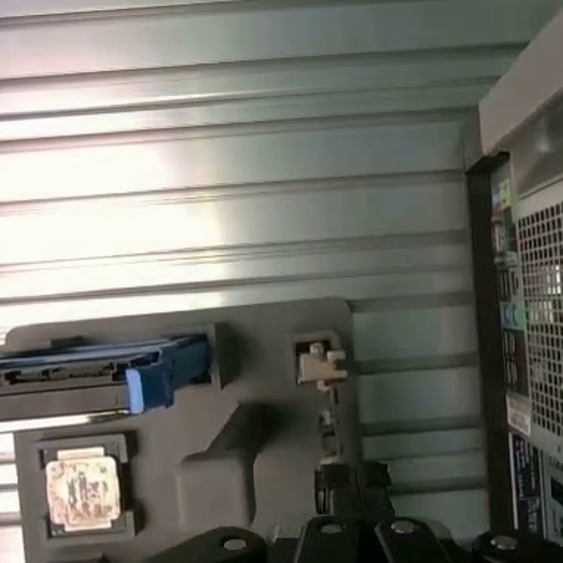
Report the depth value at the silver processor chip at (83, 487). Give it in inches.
13.6 inches from the camera.
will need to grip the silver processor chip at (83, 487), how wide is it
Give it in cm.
Just about 4.4 centimetres.
